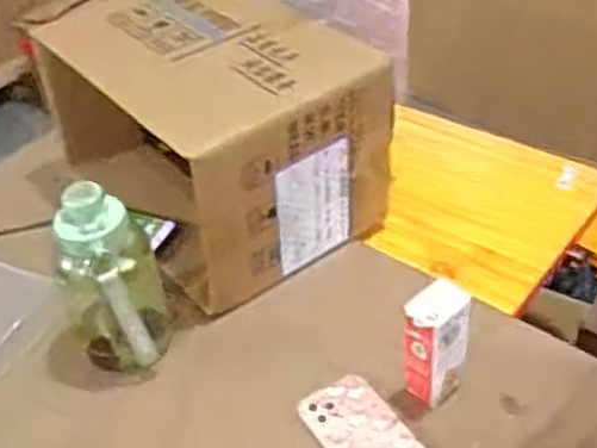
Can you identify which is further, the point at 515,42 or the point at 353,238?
the point at 515,42

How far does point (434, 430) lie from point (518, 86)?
155.6cm

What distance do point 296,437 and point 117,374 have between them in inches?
8.33

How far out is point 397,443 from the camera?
0.790 meters

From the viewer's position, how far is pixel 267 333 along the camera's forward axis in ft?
3.094

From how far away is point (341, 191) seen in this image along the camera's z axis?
0.954 meters

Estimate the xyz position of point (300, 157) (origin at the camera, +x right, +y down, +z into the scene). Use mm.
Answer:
(3, -72, 881)

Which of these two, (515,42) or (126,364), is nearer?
(126,364)

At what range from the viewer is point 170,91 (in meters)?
0.932

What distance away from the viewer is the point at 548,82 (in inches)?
82.54

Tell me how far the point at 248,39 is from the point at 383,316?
363 mm

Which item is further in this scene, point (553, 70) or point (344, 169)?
point (553, 70)

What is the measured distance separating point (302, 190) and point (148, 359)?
0.252m

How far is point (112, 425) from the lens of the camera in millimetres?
835

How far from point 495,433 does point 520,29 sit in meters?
1.560

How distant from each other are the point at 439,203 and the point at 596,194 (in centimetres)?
20.7

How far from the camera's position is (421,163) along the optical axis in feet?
3.742

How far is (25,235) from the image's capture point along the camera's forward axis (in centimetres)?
115.6

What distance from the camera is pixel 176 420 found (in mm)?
848

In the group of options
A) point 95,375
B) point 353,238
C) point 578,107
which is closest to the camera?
point 95,375

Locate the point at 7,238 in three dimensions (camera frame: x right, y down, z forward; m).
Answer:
(-0.415, 0.021, 1.138)

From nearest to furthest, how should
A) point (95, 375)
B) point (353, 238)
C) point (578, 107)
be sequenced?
point (95, 375), point (353, 238), point (578, 107)

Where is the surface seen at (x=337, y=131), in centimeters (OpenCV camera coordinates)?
(4.4, -10.3, 89.5)
